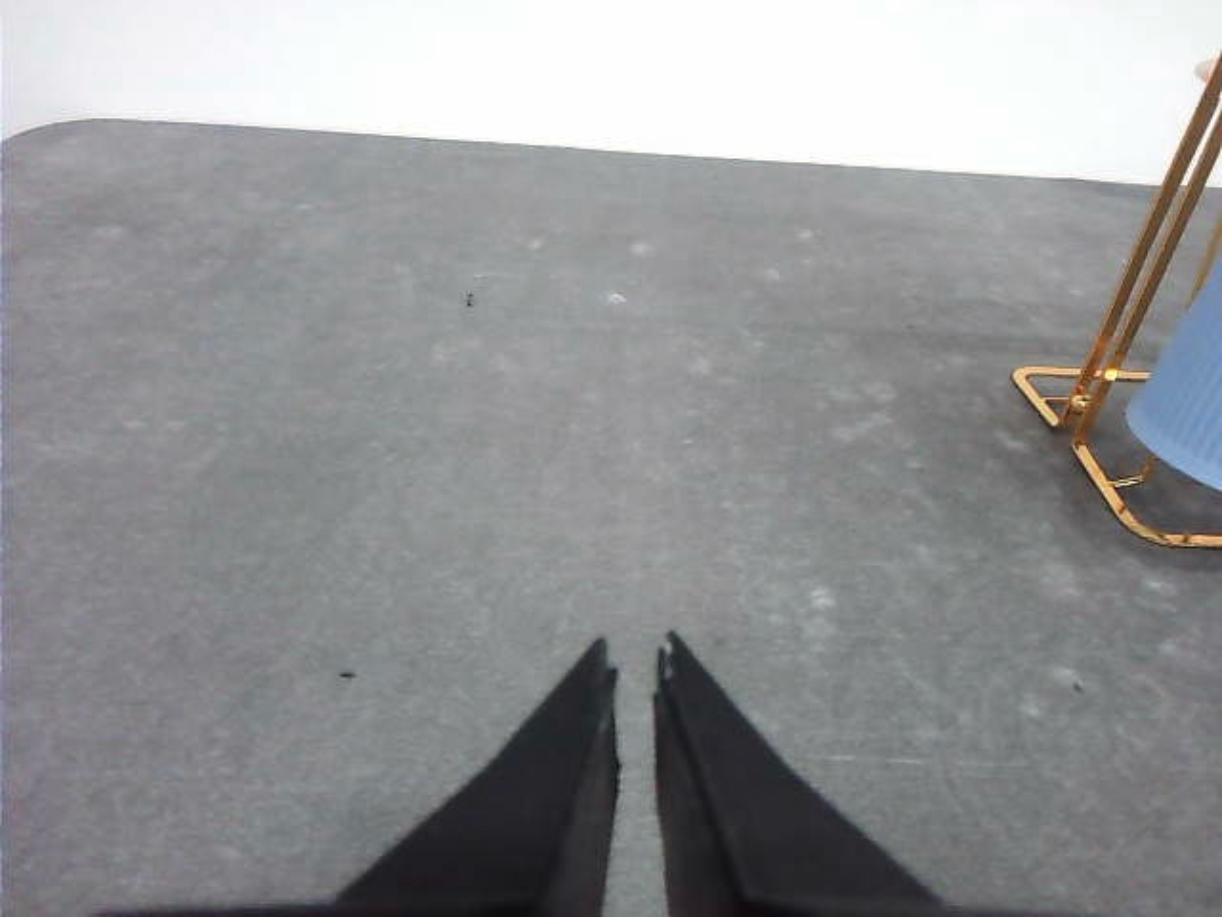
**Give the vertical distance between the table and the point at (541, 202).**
About 0.00 m.

